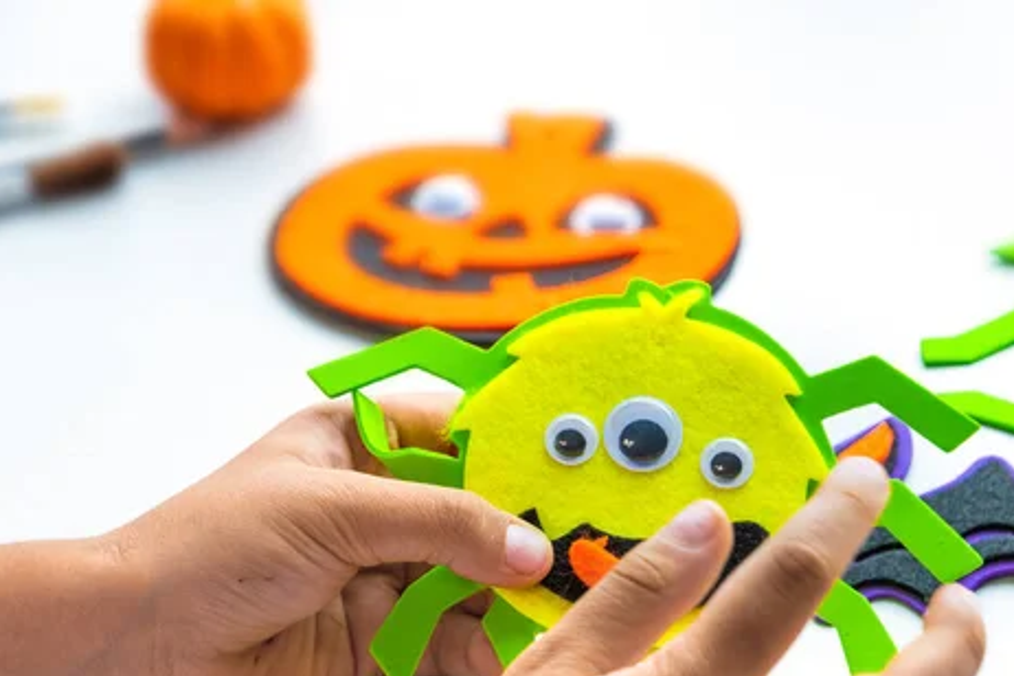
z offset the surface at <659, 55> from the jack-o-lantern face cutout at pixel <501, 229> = 9.9 cm
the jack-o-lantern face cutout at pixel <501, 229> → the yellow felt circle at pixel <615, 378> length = 19.2 cm
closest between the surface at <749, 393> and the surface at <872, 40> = The surface at <749, 393>
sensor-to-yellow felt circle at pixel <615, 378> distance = 46.2 cm
